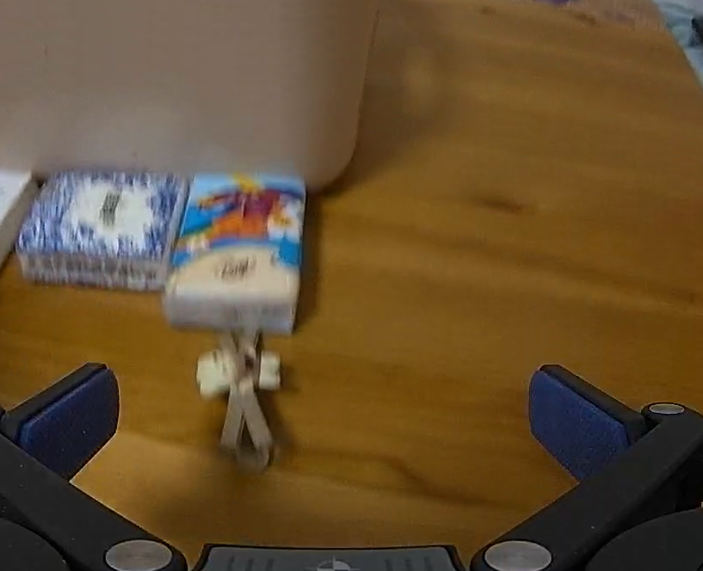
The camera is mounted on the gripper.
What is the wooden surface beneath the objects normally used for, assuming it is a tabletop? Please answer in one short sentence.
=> A tabletop is normally used for placing objects on while working or eating.
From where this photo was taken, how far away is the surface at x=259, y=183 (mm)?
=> 267 mm
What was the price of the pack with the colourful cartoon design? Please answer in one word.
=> Unknown
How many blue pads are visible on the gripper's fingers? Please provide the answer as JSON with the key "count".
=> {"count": 2}
